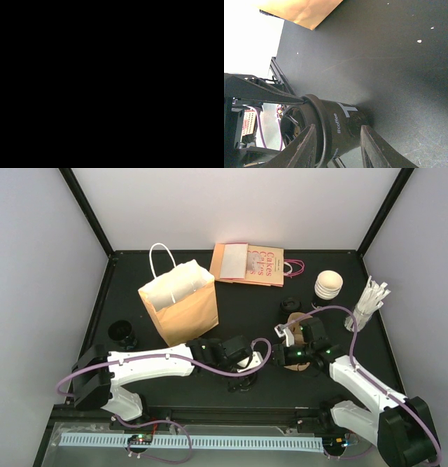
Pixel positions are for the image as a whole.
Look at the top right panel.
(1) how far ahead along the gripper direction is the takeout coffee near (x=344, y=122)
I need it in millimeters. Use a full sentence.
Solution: The remaining forward travel before the fingers are even with the takeout coffee near (x=344, y=122) is 50 mm.
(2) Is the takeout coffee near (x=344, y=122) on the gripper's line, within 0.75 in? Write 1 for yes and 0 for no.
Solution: 0
